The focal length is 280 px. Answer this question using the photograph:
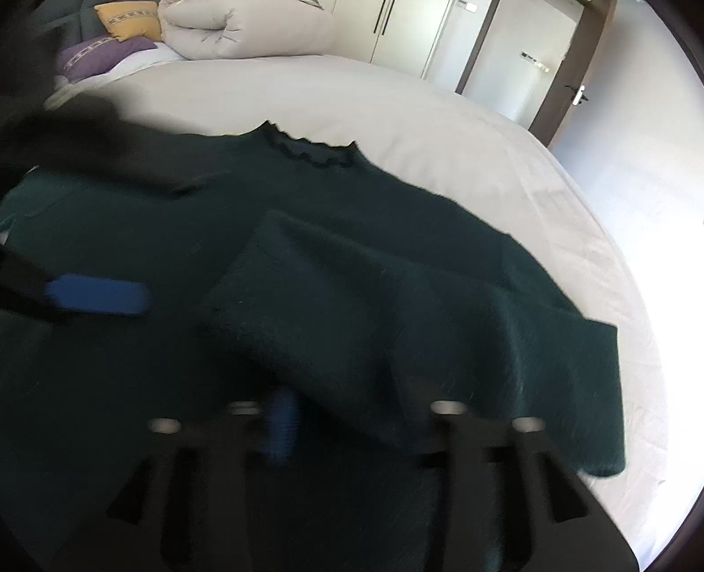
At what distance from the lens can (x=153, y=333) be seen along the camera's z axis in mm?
98

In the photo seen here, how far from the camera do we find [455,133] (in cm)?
38.9

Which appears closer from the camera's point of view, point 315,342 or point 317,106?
point 315,342

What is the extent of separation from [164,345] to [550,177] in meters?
0.71

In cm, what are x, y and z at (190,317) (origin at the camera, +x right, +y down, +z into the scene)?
(-7.3, 1.4, 10.8)

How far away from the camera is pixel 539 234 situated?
26.0 cm

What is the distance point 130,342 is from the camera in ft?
0.30

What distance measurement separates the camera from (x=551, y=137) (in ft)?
4.51

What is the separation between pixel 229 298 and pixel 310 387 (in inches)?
2.04

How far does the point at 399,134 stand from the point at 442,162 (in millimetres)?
67

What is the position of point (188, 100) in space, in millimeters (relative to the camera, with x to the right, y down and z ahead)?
(-215, -246, 248)

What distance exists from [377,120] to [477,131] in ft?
0.99

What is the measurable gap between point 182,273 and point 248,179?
8.8cm

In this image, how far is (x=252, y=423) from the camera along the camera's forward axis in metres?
0.07

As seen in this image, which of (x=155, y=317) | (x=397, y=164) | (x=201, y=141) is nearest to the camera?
(x=155, y=317)

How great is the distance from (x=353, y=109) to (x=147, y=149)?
0.27 m

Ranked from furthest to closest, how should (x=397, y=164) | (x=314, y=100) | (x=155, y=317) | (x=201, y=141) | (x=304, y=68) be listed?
(x=304, y=68)
(x=314, y=100)
(x=397, y=164)
(x=201, y=141)
(x=155, y=317)

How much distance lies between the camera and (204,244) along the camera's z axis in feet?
0.43

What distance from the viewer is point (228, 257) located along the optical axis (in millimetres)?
131

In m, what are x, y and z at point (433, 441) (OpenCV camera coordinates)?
(0.021, 0.040, 0.060)

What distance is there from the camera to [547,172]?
0.48m

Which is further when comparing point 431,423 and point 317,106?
point 317,106
